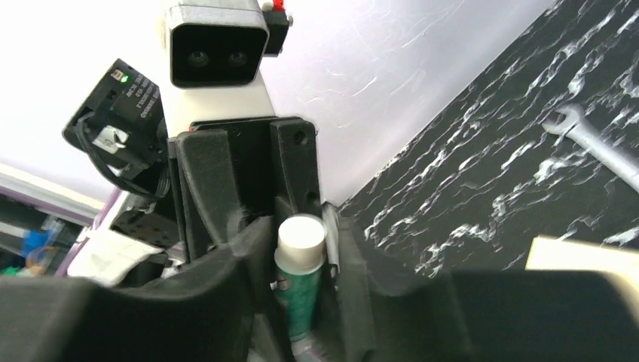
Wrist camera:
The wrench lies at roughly 44.6cm from the camera.
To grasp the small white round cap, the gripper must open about 1.7cm.
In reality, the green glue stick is 1.7cm wide.
